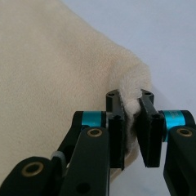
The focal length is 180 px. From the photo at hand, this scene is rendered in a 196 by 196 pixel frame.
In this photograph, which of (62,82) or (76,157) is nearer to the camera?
(76,157)

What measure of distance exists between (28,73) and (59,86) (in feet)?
0.12

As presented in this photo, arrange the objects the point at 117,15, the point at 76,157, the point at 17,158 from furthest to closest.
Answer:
1. the point at 117,15
2. the point at 17,158
3. the point at 76,157

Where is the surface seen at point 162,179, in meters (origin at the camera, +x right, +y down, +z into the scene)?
(0.048, 0.061, 0.130)

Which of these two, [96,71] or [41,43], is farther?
[41,43]

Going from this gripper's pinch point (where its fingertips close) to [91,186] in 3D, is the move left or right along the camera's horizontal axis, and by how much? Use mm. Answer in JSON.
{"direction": "left", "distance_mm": 18}

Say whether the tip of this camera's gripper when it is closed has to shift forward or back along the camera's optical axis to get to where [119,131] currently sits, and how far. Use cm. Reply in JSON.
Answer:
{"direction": "back", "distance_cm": 3.2}

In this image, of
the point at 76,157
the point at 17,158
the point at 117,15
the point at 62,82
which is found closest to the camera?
the point at 76,157

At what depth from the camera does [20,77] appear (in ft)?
0.60

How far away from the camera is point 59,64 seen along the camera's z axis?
18.1 cm

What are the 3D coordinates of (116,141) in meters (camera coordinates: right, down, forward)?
(0.008, 0.020, 0.080)

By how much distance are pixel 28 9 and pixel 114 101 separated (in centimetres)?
19.2

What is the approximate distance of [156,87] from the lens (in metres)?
0.16

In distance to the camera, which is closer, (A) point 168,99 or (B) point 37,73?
(A) point 168,99

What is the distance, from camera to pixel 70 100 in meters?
0.16

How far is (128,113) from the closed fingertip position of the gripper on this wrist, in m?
0.02

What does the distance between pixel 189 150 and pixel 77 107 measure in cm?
11.3

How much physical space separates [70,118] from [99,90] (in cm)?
3.5

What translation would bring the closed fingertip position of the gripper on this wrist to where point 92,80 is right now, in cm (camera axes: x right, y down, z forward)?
(-2.1, -2.2, 4.4)

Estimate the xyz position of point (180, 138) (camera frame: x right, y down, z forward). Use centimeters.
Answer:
(3.1, 1.5, 6.5)

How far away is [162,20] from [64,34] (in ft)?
0.36

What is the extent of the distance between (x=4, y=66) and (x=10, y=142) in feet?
0.27

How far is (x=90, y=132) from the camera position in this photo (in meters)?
0.07

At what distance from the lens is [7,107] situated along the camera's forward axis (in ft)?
0.56

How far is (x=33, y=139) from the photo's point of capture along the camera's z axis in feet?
0.50

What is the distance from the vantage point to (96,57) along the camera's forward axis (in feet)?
0.52

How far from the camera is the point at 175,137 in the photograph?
6.5 centimetres
